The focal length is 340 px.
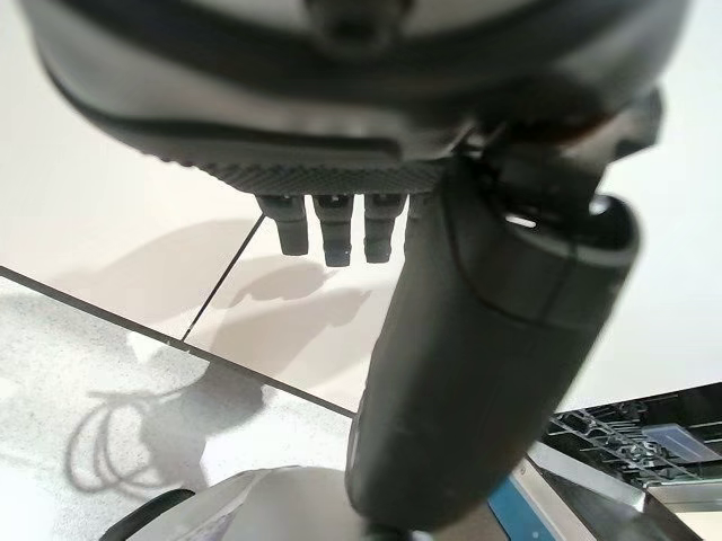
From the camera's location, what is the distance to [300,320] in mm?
424

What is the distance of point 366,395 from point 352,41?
65 millimetres

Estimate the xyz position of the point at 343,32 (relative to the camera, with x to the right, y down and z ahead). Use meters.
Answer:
(-0.004, -0.030, 0.041)

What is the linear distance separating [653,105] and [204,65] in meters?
0.084

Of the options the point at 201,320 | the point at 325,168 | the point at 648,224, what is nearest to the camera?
the point at 325,168

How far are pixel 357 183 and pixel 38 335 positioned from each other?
644 mm

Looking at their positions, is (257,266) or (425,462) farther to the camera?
(257,266)

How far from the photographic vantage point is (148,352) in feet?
1.819

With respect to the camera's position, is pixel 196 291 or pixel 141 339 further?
pixel 141 339

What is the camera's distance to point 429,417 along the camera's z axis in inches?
2.45

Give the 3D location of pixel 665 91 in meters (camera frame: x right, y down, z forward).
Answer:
(0.132, -0.089, 0.160)

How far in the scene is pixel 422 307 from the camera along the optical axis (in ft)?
0.187

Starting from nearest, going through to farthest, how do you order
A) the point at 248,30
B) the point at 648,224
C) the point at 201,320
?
the point at 248,30, the point at 648,224, the point at 201,320

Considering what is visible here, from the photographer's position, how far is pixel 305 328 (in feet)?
1.432

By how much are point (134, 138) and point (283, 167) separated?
25 mm

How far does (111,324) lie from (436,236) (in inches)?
25.74

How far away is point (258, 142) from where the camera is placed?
0.059m

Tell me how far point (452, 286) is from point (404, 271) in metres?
0.015

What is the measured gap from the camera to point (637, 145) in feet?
0.228

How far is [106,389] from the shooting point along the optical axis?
0.515 meters

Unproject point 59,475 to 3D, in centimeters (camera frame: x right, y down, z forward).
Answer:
(-44.4, 26.4, 47.4)

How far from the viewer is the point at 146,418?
53.2 centimetres

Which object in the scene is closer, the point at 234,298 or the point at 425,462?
the point at 425,462
